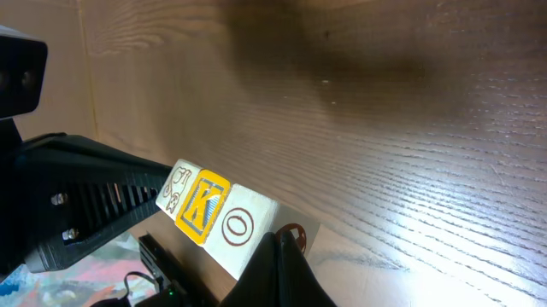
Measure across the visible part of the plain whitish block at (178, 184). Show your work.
Physical span ≈ 2.9 cm
Endpoints: (164, 211), (189, 163)
Span in the image = √((189 − 164)² + (211 − 163)²) = 54 px
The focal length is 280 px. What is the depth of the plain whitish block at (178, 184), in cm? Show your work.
Distance from the camera = focal length × physical span / span in the image = 280 × 2.9 / 54 = 15.0 cm
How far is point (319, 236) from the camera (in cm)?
24.8
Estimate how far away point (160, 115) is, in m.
0.478
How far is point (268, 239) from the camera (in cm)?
8.5
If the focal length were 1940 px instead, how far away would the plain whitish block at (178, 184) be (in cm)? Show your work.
Distance from the camera = focal length × physical span / span in the image = 1940 × 2.9 / 54 = 104.2 cm
